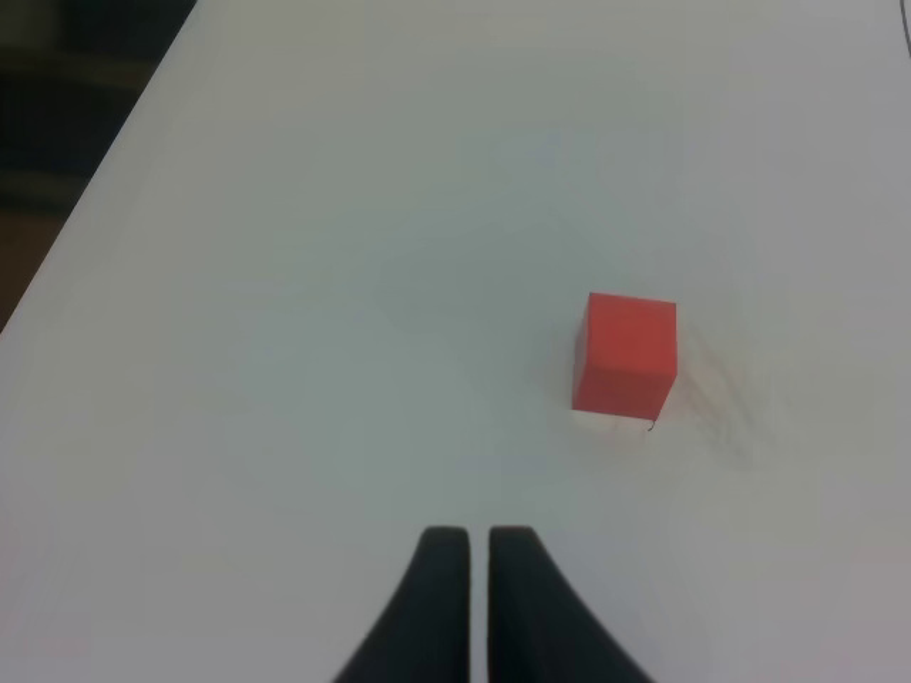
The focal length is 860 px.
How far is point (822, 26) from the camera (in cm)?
57.8
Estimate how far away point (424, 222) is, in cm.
44.6
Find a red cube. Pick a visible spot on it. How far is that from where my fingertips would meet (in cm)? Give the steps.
Where the fingertips would meet: at (486, 556), depth: about 12.4 cm
Red cube: at (625, 357), depth: about 36.3 cm
Ahead = object depth - fingertip depth = 36.3 - 12.4 = 23.9 cm
Right of the fingertips: about 6.5 cm
Down from the fingertips: about -2.5 cm
Total distance = sqrt(ahead^2 + right^2 + down^2) = sqrt(23.9^2 + 6.5^2 + (-2.5)^2) = 24.9 cm
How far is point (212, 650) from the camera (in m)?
0.316
